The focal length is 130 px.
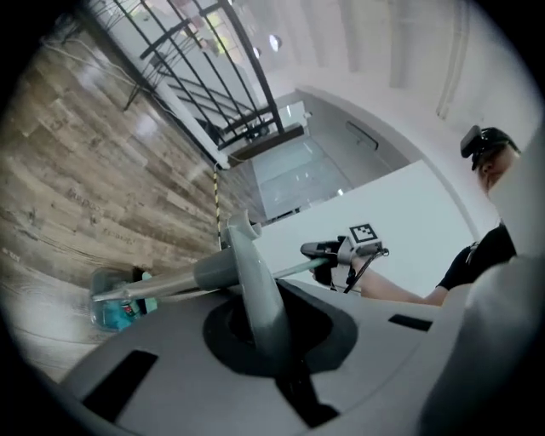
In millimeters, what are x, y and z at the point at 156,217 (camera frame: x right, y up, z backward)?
(-691, -8, -597)

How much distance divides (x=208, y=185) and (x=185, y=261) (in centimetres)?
86.5

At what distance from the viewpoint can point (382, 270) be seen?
644mm

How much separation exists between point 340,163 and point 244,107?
2.908 m

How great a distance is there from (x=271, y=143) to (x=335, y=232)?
1.473 metres

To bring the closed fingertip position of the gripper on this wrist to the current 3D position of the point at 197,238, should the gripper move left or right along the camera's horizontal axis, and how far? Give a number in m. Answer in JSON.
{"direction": "left", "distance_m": 0.587}

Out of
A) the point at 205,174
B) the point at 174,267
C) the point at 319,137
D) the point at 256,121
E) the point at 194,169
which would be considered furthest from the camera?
the point at 319,137

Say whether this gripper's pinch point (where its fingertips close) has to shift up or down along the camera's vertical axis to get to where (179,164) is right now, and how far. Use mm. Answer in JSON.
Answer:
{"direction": "up", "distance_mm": 498}

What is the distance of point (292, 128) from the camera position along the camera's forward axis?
1.547 meters

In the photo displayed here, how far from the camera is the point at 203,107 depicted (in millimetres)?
1873

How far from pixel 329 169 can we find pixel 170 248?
12.991 feet

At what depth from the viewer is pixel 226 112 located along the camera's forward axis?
2.190 m

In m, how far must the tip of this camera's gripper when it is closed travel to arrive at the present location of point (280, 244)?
0.849

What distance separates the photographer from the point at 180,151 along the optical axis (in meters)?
0.973

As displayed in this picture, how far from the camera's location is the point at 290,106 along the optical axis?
3.295 m

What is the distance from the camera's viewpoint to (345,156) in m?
3.197

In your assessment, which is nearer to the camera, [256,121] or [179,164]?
[179,164]

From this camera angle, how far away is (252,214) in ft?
7.744

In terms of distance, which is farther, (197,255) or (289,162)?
(289,162)

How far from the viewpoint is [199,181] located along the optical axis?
114.3cm

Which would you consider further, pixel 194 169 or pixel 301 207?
pixel 301 207

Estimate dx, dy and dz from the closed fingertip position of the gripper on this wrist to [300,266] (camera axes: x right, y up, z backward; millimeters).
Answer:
(56, -71, -197)

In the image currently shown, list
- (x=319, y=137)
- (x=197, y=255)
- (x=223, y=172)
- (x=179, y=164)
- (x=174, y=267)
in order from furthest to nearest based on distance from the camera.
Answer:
1. (x=319, y=137)
2. (x=223, y=172)
3. (x=179, y=164)
4. (x=197, y=255)
5. (x=174, y=267)

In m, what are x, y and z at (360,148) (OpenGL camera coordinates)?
(2.181, 1.719, -2.687)

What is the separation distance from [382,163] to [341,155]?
131.8 cm

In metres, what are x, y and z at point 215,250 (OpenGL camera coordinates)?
(-0.503, -0.293, -1.014)

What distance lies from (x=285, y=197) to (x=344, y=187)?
5.288 ft
